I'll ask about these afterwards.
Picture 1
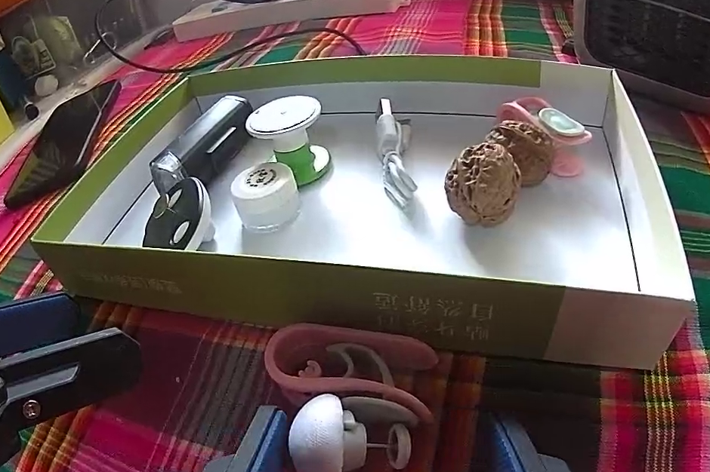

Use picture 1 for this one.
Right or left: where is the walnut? right
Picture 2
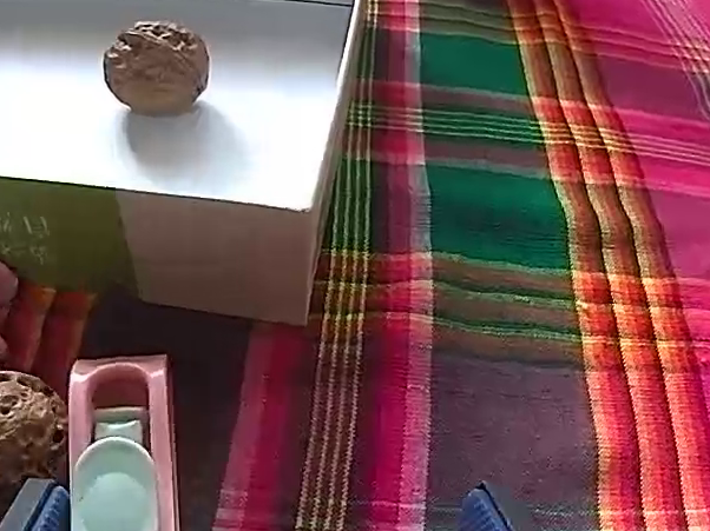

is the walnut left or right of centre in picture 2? left
